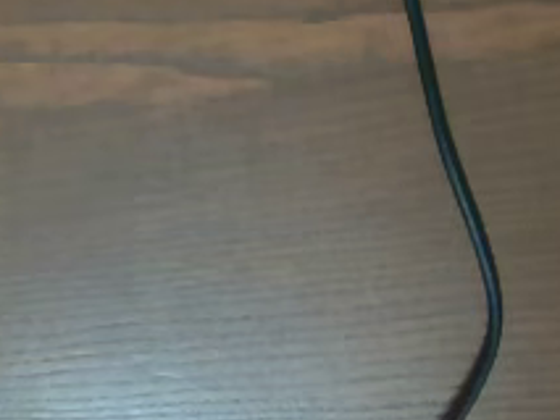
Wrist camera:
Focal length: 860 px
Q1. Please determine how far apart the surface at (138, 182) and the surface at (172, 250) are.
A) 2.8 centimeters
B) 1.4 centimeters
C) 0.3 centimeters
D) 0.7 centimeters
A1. A) 2.8 centimeters

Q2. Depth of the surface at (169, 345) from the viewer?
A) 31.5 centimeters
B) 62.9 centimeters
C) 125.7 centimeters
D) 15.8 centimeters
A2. A) 31.5 centimeters

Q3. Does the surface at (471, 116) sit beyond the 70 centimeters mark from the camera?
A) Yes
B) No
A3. B) No

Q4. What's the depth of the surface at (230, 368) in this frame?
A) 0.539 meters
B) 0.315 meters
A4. B) 0.315 meters

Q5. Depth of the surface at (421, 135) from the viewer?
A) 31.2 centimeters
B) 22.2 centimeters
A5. A) 31.2 centimeters

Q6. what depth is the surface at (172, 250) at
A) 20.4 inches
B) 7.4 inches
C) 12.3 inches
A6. C) 12.3 inches

